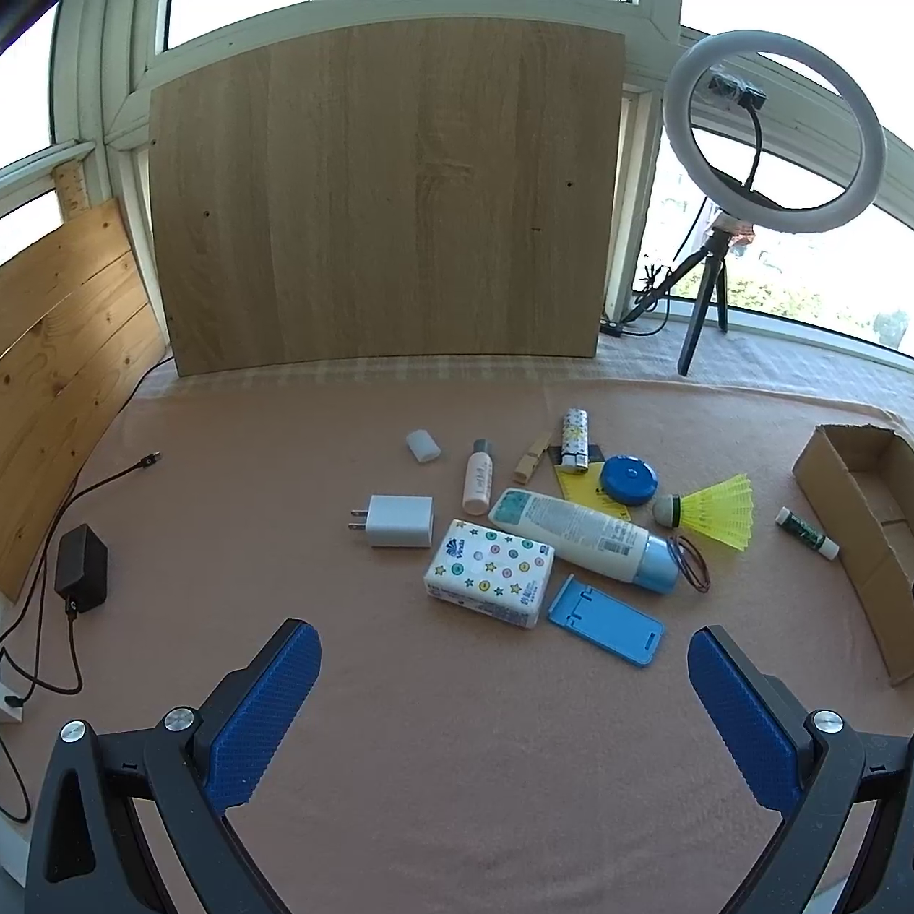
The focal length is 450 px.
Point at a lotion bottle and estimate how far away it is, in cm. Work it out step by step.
Location: (587, 539)
Endpoints: (492, 506), (678, 570)
Size in pixels = √((678 − 492)² + (570 − 506)²) = 197 px
Actual size ≈ 14.2 cm
Distance = focal length × actual size / size in pixels = 450 × 14.2 / 197 = 32.4 cm
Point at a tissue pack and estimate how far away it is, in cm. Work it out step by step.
Location: (490, 573)
Endpoints: (432, 556), (546, 589)
Size in pixels = √((546 − 432)² + (589 − 556)²) = 119 px
Actual size ≈ 7.7 cm
Distance = focal length × actual size / size in pixels = 450 × 7.7 / 119 = 29.1 cm
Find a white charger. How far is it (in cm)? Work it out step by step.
Location: (395, 521)
Endpoints: (390, 547), (392, 495)
Size in pixels = √((392 − 390)² + (547 − 495)²) = 52 px
Actual size ≈ 3.9 cm
Distance = focal length × actual size / size in pixels = 450 × 3.9 / 52 = 33.8 cm
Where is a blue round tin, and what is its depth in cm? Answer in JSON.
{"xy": [628, 479], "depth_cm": 36.4}
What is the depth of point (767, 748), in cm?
6.3
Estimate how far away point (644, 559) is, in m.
0.295
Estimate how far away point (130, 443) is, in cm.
38.1
